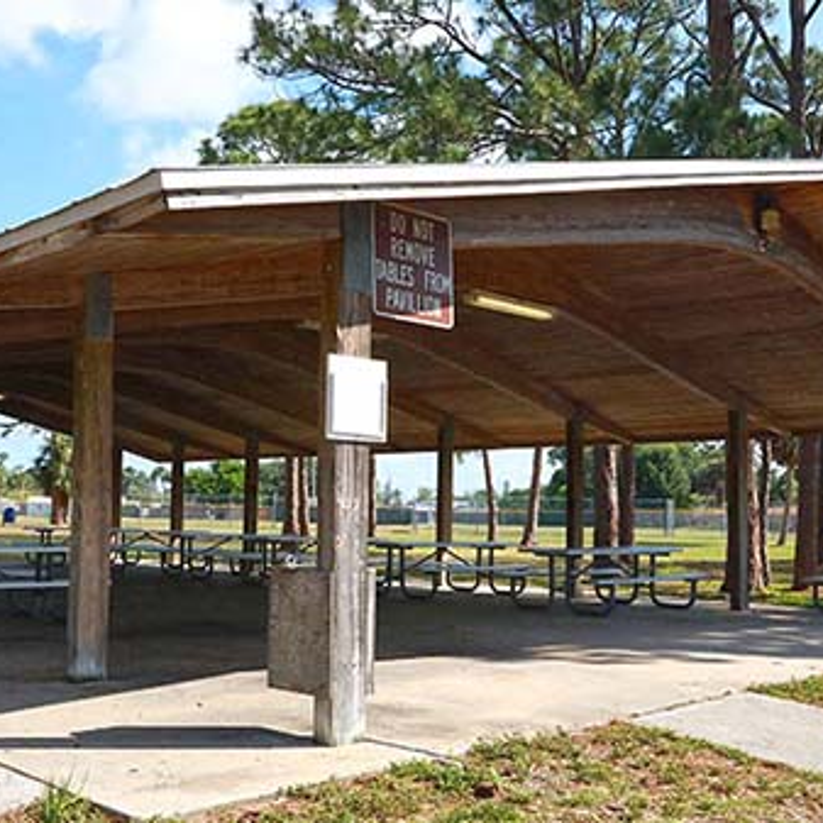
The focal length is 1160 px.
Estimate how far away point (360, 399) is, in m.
4.844
